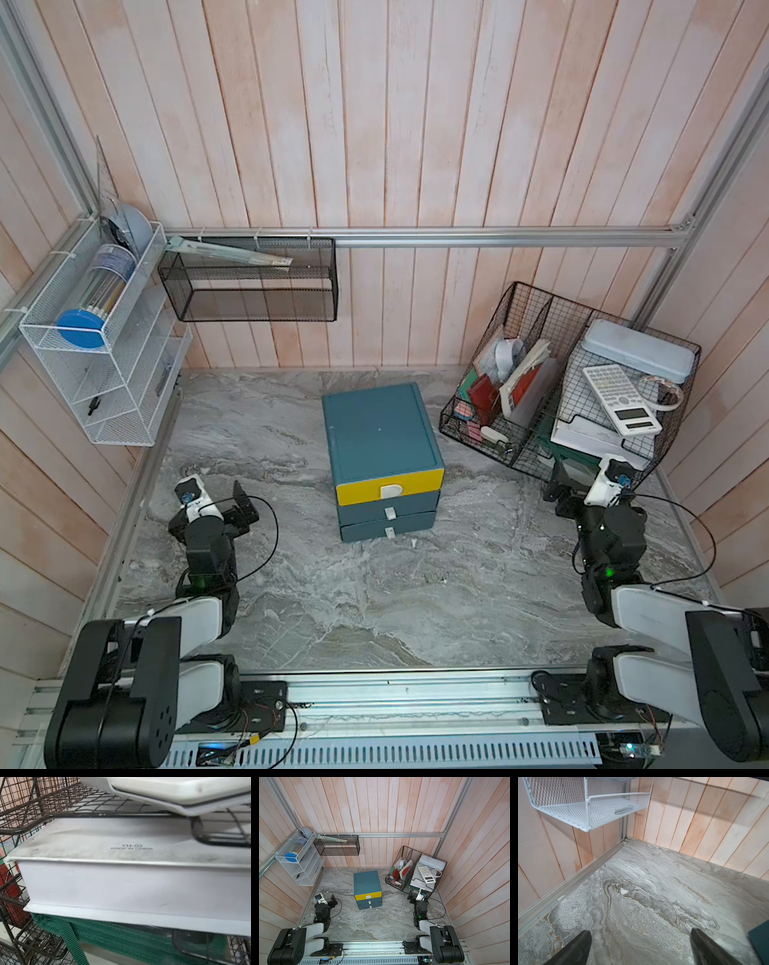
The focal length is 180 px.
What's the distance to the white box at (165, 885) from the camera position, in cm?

The white box at (165, 885) sits about 11.7 cm away.

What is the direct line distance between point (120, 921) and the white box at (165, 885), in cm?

Approximately 3.8 cm.

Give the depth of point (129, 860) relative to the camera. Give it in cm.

Close to 10.8 cm.

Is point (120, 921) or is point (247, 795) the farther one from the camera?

The more distant is point (120, 921).

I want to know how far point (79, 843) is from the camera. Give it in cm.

12.8 cm.

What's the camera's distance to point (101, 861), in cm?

10.9 cm or so.

